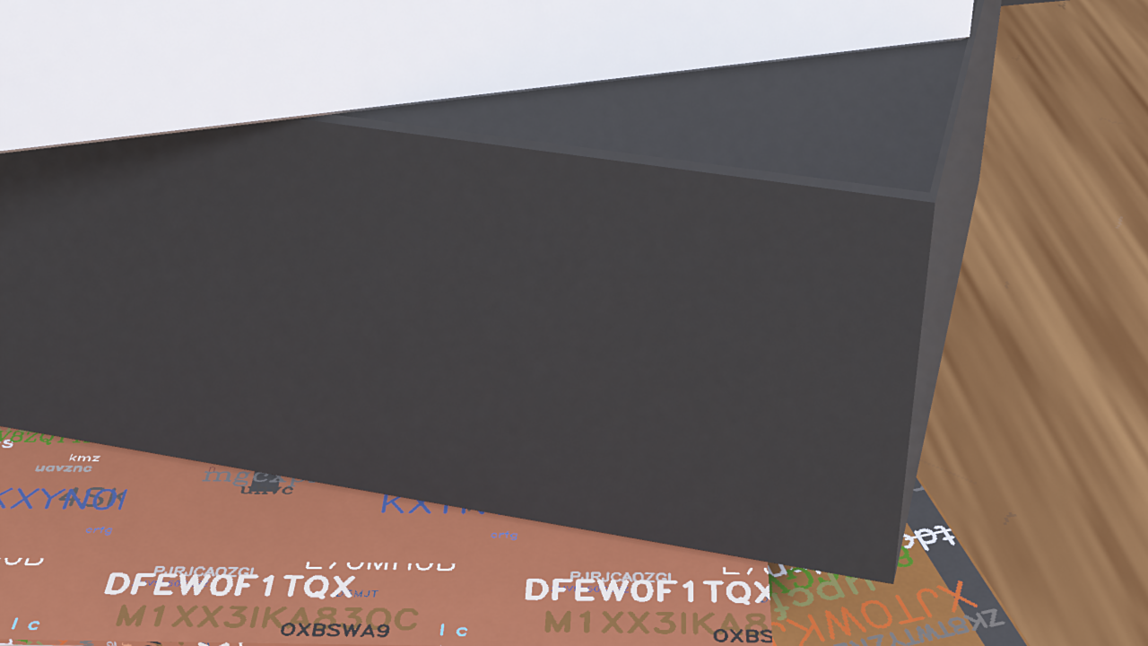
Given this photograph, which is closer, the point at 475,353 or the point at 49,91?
the point at 49,91

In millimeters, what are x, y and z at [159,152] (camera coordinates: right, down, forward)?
(-55, -23, 260)

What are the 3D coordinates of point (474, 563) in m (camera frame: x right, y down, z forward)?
(-0.014, 0.034, 0.275)

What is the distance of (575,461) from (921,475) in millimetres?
86

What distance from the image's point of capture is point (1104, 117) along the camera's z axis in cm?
42.9

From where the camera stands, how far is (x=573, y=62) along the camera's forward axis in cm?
25.1

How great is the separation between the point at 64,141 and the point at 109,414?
6.1cm

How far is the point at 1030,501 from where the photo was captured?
328mm

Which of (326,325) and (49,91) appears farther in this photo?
(326,325)

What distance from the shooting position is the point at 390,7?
242 millimetres

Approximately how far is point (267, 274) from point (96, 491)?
48 millimetres

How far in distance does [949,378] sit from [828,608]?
7.6 cm

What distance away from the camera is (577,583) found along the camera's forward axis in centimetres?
27.1

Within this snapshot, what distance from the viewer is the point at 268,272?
267 mm

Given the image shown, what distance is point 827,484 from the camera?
0.858 ft

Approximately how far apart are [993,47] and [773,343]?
100 millimetres

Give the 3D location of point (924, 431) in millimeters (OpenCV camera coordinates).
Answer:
(52, 16, 289)

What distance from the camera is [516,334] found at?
0.26m

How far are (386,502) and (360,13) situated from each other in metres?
0.08

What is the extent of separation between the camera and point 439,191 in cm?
25.1
